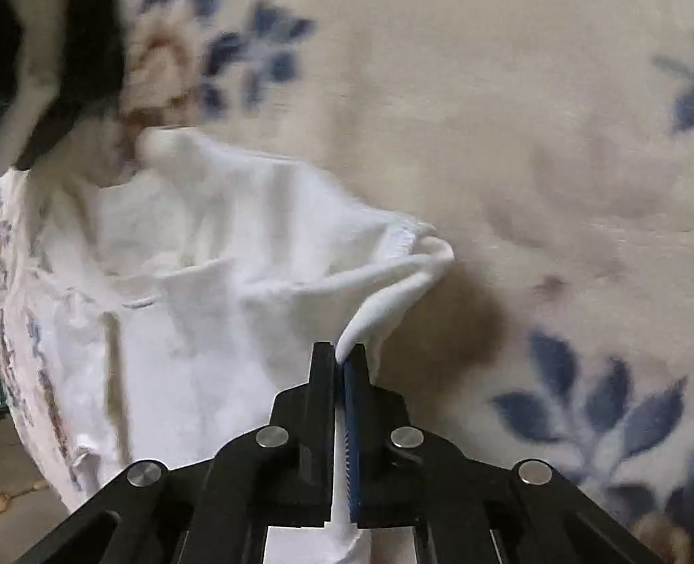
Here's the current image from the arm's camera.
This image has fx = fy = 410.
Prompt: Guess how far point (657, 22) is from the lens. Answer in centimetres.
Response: 6.7

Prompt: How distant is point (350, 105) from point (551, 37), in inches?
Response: 2.8

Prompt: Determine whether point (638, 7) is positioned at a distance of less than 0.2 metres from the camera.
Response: Yep

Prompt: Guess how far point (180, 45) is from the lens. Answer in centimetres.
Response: 17.7

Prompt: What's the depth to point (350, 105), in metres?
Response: 0.132

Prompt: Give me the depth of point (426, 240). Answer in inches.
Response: 4.8

